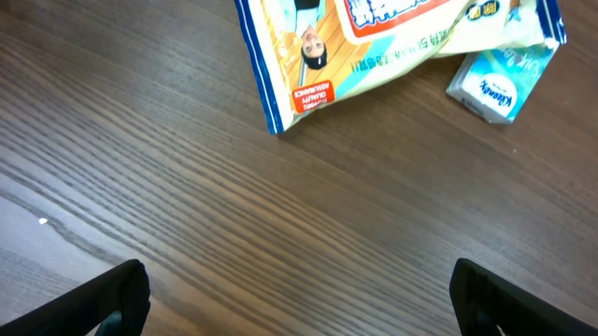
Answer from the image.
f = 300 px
The packet at <331, 47> relative to the end effector axis, up/down, as seen from the wrist camera? Round it. Answer: Up 6 centimeters
Could you work out how far sideways the hand has to go to line up with the packet at <331, 47>? Round it. Answer: Right 2 centimeters
What is the projected distance from the fingertips to the packet at <331, 47> along the approach direction? Round it. Answer: About 15 centimeters
